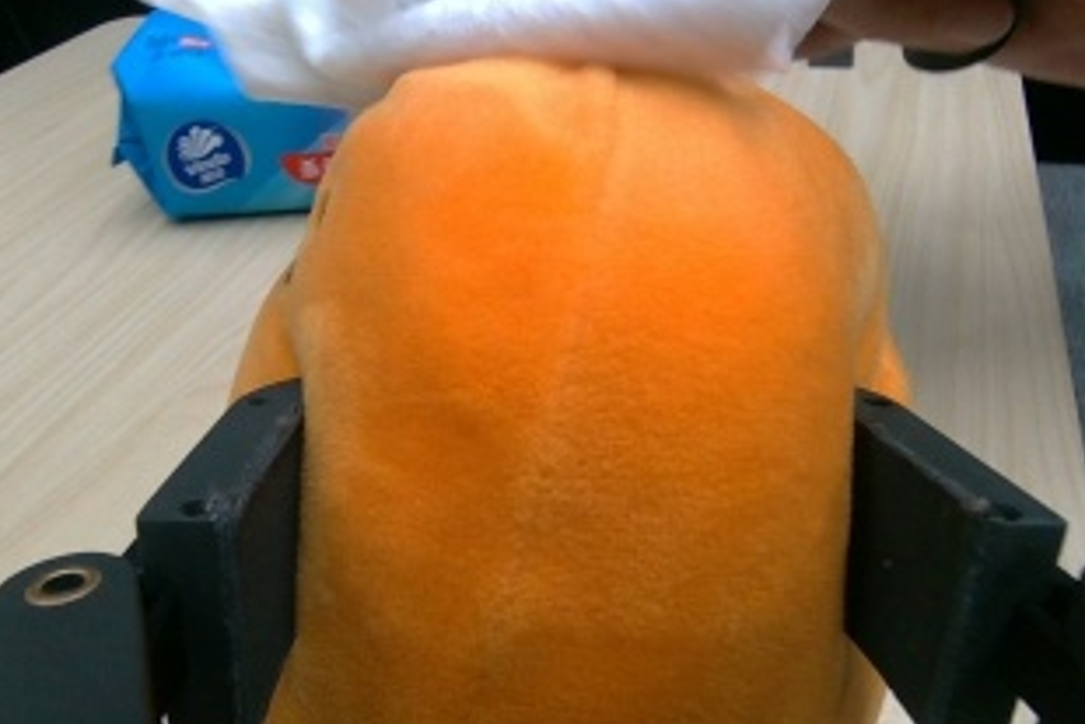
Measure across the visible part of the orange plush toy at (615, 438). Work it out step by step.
Physical size ≈ 5.4 cm
Edge pixels: (311, 421), (849, 452)
Apparent size = sqrt((849 - 311)^2 + (452 - 421)^2) = 539 px
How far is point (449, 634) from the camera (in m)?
0.068
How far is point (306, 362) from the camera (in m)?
0.082
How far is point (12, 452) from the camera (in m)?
0.236
